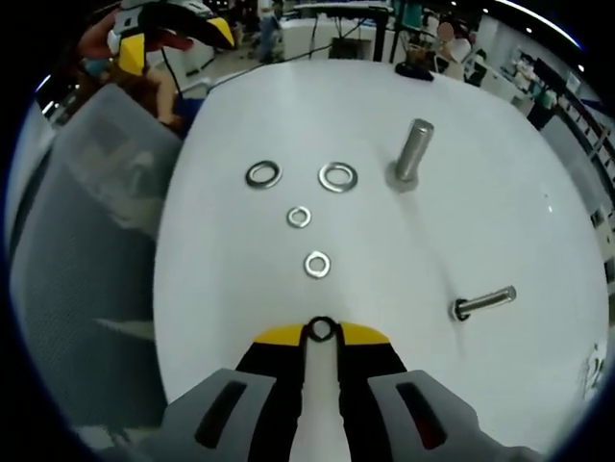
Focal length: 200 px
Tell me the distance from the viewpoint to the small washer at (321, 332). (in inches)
4.8 inches

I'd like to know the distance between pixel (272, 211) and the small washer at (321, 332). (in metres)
0.101 metres

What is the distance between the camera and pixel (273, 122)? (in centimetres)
22.4 centimetres

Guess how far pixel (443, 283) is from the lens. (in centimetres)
13.3 centimetres

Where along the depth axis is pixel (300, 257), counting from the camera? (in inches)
5.8 inches

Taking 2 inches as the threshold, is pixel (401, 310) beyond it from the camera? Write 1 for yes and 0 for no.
1

